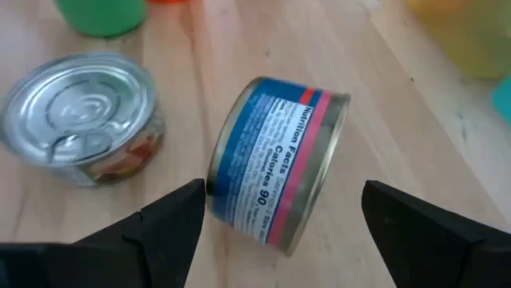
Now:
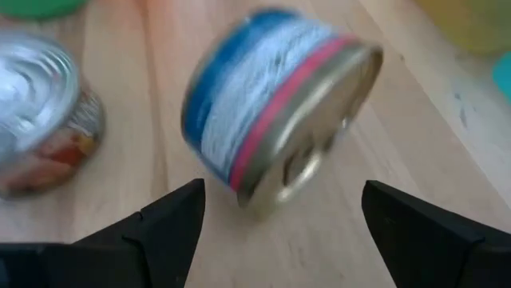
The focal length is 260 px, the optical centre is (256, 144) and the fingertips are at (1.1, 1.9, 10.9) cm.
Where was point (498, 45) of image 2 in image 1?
[498, 73]
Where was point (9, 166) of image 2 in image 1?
[106, 158]
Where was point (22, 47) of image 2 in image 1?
[110, 67]
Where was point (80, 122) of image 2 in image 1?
[153, 125]
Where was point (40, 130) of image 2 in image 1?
[128, 132]
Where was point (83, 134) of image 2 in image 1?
[153, 134]
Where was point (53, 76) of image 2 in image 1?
[135, 90]
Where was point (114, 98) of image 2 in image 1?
[171, 103]
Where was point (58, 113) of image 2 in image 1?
[141, 119]
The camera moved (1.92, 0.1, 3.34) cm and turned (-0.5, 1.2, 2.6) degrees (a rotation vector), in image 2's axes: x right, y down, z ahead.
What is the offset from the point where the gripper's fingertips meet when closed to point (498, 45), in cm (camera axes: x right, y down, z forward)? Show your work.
Match in image 1: (498, 73)
Lens distortion: small
Without the rotation = (498, 73) rotated by (0.5, -1.2, -2.6) degrees = (485, 61)
Shift in y = 61 - 45 = 16 px
Pixels from centre = 61 - 144 = -83 px
Depth = (focal length * move down - pixels from centre * move ahead) / shift = (260 * 0.1 - (-83) * 3.34) / 16 = (26 - (-277.22)) / 16 = 303.22 / 16 = 19.0 cm
Right of the camera: about 17.9 cm
Down from the camera: about -7.3 cm
From the fingertips = (right, down, depth) - fingertips = (17.9, -7.3, 19.0) - (1.1, 1.9, 10.9) = (16.8, -9.2, 8.1) cm
Would the fingertips close on that exact spot? no
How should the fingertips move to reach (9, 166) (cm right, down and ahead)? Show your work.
Match in image 1: (106, 158)
Lens distortion: small
Without the rotation = (106, 158) rotated by (0.5, -1.2, -2.6) degrees = (99, 163)
Shift in x = 99 - 9 = 90 px
Pixels from centre = 99 - 256 = -157 px
Depth = (focal length * move right - pixels from centre * move ahead) / shift = (260 * 1.92 - (-157) * 3.34) / 90 = (499.2 - (-524.38)) / 90 = 1023.58 / 90 = 11.4 cm
Right of the camera: about -11.0 cm
Down from the camera: about 0.9 cm
From the fingertips = (right, down, depth) - fingertips = (-11.0, 0.9, 11.4) - (1.1, 1.9, 10.9) = (-12.1, -1.0, 0.5) cm
Would the fingertips close on that exact spot? no
